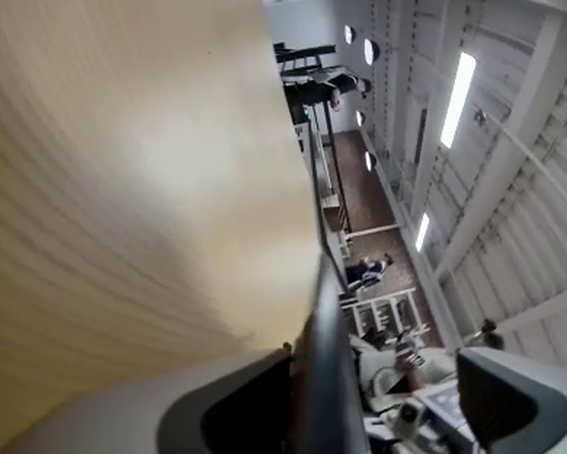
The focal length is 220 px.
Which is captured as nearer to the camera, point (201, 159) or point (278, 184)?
point (201, 159)

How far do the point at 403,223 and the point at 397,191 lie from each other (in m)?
0.738

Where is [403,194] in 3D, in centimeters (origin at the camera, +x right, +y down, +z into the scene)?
(246.7, -74.8, 410.6)

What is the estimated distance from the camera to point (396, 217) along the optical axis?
13.150ft

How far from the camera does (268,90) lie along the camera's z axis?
0.436m

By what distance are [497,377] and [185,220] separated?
17.9 centimetres

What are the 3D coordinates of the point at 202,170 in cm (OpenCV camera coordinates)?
(-6.4, -4.3, 17.9)

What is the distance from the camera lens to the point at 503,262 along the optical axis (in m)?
1.895

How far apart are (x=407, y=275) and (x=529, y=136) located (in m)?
3.237

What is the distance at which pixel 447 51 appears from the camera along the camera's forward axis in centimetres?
202.5

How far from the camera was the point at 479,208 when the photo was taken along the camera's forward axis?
2.070 meters

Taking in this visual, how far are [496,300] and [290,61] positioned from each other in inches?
204.76

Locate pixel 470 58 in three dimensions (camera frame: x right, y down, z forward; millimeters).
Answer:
(1589, -1738, 1299)

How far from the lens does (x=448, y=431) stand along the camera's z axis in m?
0.098

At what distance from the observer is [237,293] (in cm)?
18.6

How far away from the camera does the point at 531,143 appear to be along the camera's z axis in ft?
3.808

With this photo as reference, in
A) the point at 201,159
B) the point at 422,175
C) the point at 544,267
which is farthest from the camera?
the point at 422,175

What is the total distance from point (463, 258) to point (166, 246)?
430.5 cm

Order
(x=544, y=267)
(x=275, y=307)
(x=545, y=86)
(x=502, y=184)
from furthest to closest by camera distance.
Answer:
(x=502, y=184), (x=544, y=267), (x=545, y=86), (x=275, y=307)

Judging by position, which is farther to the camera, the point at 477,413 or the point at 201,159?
the point at 201,159

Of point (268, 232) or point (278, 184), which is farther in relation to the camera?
point (278, 184)

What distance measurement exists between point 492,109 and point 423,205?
2.504 m

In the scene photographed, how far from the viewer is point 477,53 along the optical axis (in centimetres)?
157.3
